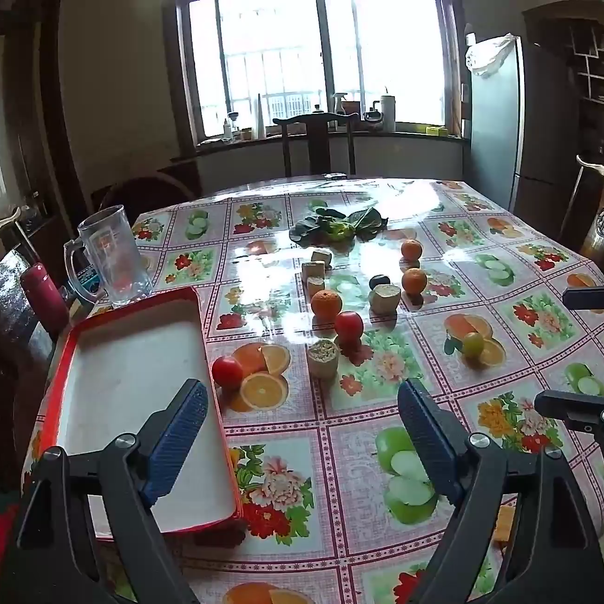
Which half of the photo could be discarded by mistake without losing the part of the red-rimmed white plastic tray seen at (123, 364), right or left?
right
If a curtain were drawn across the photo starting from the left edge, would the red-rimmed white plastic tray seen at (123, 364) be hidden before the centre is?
yes
